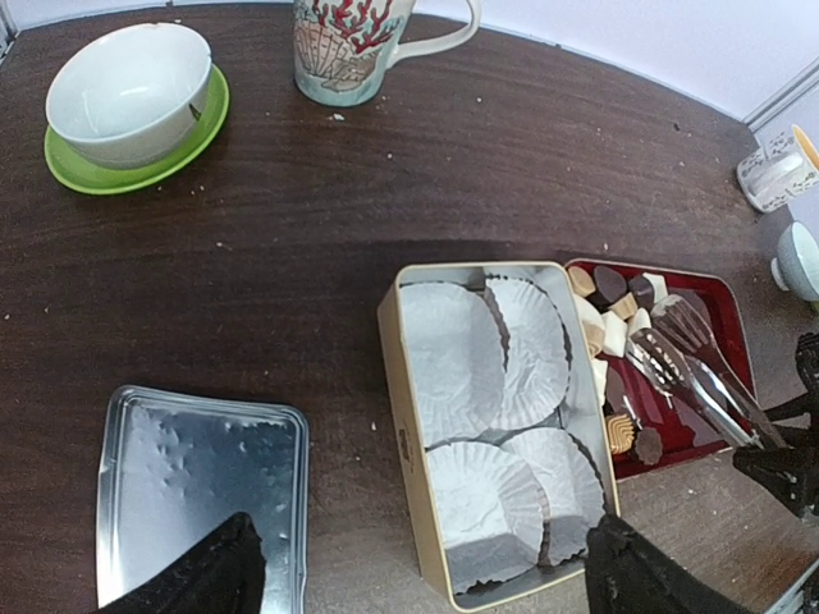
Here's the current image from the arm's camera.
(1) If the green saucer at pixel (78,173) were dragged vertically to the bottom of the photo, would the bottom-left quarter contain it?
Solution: yes
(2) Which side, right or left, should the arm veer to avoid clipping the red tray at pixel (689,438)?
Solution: left
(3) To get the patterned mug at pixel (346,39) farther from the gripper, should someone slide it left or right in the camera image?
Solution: left
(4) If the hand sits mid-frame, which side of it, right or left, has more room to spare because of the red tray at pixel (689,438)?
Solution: left
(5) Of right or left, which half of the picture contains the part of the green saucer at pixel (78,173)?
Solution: left
